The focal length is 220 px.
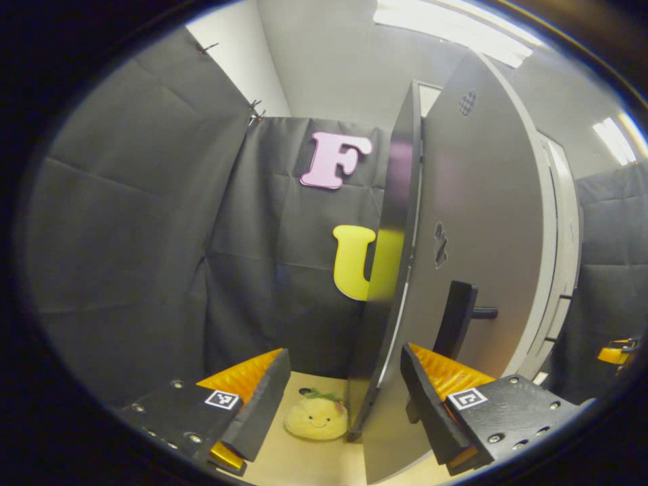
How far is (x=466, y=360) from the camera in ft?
0.468

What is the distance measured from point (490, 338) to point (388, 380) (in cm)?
28.1

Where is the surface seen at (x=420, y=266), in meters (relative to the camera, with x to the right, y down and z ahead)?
(0.158, 0.044, 0.329)

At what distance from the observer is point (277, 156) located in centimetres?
103.9

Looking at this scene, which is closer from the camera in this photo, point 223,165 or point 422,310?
point 422,310

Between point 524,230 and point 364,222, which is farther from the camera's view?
point 364,222

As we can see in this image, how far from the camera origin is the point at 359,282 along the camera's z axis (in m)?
0.938

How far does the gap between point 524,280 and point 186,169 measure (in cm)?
103.5

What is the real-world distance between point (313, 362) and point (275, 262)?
0.591m

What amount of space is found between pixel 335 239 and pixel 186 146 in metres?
0.834

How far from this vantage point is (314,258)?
0.968m

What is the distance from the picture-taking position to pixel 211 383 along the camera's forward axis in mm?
78

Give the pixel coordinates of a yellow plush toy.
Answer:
[316,418]

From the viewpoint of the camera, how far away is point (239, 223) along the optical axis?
37.90 inches

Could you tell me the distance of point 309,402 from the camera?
1.679 feet

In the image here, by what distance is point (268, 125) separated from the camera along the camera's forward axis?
1.086 metres

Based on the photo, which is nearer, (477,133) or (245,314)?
(477,133)

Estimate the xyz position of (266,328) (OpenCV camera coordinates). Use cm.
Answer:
(-28.2, 45.4, 92.5)
